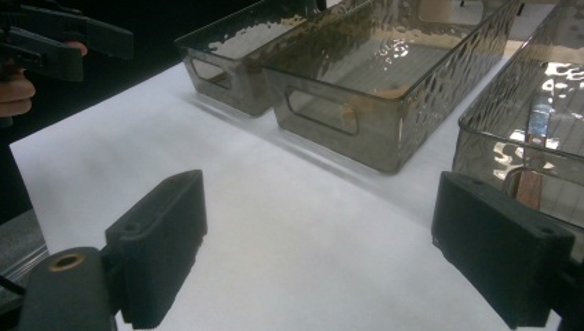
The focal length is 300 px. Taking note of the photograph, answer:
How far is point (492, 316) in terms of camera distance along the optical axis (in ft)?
0.55

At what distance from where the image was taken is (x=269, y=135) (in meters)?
0.34

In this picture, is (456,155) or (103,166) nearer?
(456,155)

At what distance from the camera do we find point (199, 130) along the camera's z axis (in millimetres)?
374

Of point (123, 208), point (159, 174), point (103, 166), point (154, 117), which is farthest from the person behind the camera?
point (154, 117)

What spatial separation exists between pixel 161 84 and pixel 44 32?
24.6 cm

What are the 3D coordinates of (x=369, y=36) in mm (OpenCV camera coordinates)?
(107, -177, 410)

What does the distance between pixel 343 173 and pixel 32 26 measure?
11.45 inches

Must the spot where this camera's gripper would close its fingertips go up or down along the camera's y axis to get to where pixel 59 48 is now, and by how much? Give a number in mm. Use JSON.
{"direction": "up", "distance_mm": 83}

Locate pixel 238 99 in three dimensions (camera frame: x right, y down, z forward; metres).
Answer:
(-0.065, -0.081, 0.370)

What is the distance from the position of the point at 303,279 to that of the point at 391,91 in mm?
245

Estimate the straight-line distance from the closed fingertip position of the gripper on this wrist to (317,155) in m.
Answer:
0.19

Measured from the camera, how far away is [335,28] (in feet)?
1.16

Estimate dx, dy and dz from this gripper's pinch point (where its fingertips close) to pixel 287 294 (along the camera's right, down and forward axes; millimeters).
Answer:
(-12, 80, 88)

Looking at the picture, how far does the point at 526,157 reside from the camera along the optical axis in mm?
158

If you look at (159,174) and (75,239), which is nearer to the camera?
(75,239)

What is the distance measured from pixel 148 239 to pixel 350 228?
0.607ft

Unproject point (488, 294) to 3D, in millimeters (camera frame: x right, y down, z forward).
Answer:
(50, 33, 76)

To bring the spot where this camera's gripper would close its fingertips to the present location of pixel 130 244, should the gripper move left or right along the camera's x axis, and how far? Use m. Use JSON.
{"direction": "left", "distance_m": 0.042}

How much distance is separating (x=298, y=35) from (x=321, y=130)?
0.14m

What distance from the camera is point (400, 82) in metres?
0.36

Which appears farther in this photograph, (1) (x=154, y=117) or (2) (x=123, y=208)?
(1) (x=154, y=117)

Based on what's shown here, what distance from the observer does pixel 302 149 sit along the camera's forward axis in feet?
1.01

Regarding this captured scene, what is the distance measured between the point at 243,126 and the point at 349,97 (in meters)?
0.17

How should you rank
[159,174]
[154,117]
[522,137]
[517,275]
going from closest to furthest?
[517,275] < [522,137] < [159,174] < [154,117]

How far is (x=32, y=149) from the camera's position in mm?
417

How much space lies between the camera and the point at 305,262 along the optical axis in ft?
0.71
